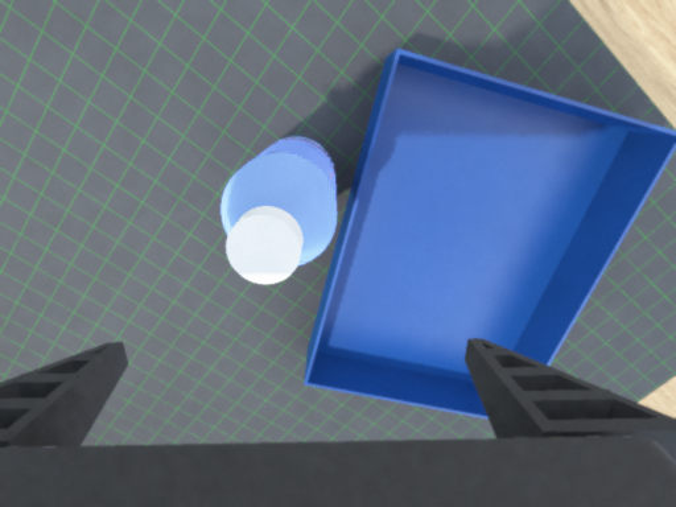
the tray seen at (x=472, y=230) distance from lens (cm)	31.6
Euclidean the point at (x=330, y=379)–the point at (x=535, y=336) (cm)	19.1
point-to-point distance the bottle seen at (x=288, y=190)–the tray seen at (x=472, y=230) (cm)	20.1
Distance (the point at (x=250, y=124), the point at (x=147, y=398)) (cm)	30.0
